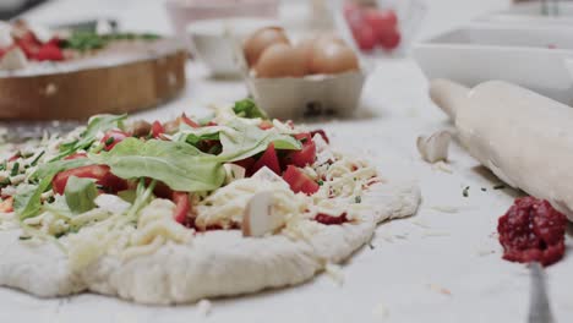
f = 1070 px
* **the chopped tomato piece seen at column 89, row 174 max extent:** 0.05 meters.
